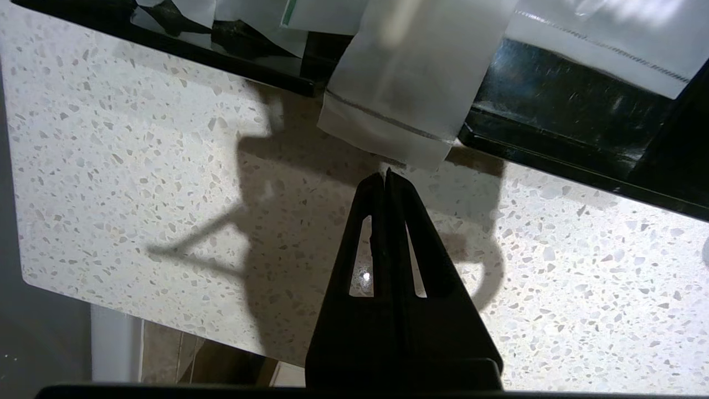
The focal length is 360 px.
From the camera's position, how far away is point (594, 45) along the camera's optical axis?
0.12 meters

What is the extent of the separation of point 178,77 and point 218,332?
0.14 meters

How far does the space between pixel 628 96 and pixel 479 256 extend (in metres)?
0.09

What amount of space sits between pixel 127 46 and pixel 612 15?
181 mm

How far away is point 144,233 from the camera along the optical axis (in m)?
0.18

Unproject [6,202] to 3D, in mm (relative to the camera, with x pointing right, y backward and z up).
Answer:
(-196, -200, 0)

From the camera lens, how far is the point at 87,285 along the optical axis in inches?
7.90

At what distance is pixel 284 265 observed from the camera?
18.2 centimetres

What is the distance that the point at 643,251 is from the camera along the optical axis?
16.1cm

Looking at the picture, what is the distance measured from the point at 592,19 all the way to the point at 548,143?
0.04 m

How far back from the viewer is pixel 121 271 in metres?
0.19

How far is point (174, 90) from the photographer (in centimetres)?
15.5

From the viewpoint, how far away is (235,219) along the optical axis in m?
0.17

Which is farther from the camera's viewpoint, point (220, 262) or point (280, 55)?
point (220, 262)

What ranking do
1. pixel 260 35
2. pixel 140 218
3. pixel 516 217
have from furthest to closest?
pixel 140 218 → pixel 516 217 → pixel 260 35

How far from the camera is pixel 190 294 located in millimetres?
195

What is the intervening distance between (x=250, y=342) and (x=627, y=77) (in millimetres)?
211

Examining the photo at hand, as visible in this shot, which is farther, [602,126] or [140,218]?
[140,218]

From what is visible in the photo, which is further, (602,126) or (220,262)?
(220,262)

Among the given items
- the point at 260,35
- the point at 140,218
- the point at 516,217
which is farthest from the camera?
the point at 140,218

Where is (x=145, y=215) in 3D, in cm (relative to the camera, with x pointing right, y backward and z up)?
(-10.6, -18.0, -0.6)

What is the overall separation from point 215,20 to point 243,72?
39 millimetres

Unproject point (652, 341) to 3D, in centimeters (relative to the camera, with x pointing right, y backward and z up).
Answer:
(14.7, -17.8, -6.8)
